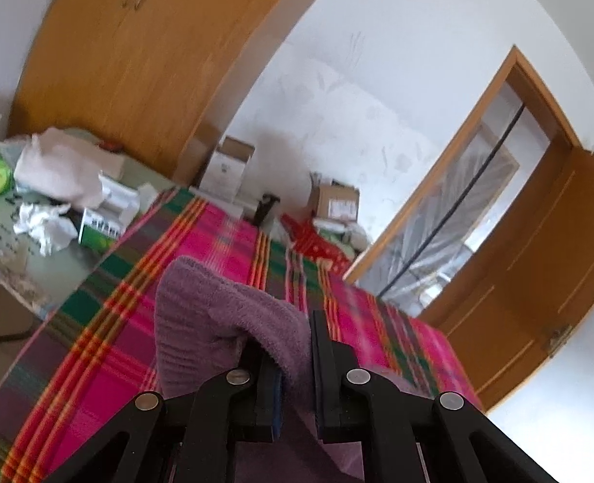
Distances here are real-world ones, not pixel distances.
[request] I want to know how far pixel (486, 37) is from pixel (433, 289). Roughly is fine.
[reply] 178 centimetres
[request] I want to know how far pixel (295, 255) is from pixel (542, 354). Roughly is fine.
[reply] 136 centimetres
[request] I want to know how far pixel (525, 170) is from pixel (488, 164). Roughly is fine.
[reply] 40 centimetres
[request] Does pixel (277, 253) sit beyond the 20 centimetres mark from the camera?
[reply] yes
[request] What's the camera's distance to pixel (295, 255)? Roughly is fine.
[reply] 62 centimetres
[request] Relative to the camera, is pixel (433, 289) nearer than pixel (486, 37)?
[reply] no
